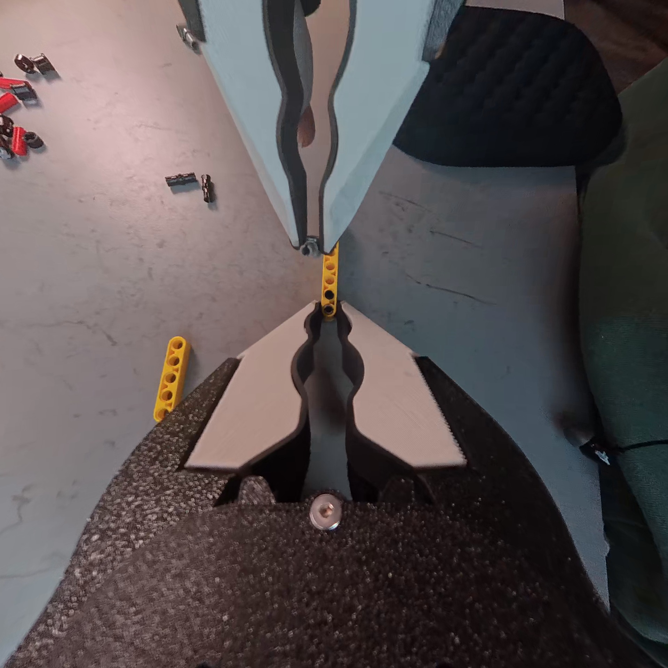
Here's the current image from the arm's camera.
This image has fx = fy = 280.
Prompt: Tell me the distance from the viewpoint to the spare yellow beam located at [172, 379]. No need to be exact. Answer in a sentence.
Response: Judging by eye, the spare yellow beam located at [172, 379] is 14cm from the camera.

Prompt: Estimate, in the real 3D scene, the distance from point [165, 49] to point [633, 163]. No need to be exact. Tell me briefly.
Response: Straight-line distance, point [165, 49] to point [633, 163]: 31cm.

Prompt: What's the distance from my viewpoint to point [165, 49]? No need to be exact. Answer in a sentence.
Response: Along the camera's viewing axis, point [165, 49] is 18cm out.

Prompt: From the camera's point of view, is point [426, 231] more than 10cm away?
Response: Yes.

